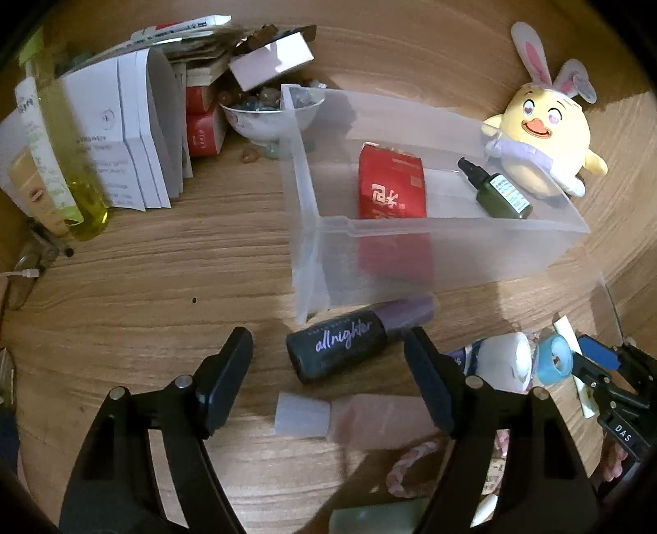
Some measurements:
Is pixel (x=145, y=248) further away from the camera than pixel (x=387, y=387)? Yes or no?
yes
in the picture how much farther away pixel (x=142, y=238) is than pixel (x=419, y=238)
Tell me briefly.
0.064 m, approximately.
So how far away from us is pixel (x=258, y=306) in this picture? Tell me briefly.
Looks like 0.142 m.
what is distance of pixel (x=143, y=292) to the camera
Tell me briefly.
Its depth is about 0.133 m.
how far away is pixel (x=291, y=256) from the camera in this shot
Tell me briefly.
Its depth is about 0.157 m.
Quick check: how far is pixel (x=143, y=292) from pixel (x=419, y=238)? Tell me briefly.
My estimate is 0.164 m.
